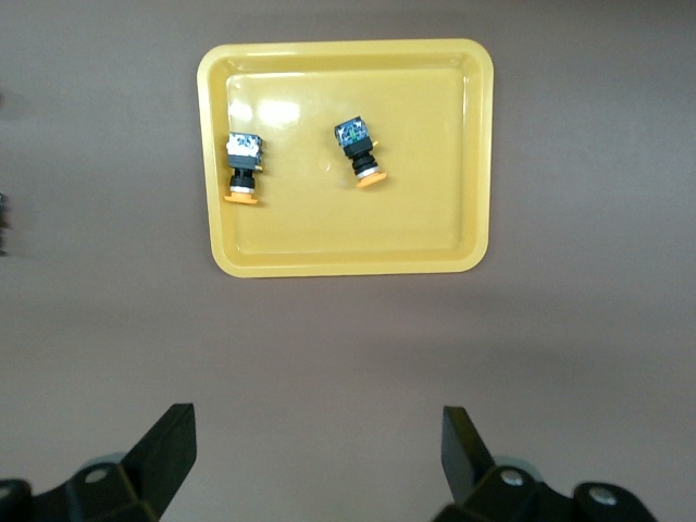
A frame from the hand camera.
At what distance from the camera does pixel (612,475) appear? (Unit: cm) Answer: Around 59.7 cm
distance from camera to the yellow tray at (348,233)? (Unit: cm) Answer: Around 53.3 cm
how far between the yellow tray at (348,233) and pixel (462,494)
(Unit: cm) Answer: Around 42.7 cm
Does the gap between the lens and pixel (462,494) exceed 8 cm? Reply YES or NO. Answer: YES
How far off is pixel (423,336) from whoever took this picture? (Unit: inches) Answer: Around 22.0 in
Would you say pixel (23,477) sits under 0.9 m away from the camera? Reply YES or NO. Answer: YES
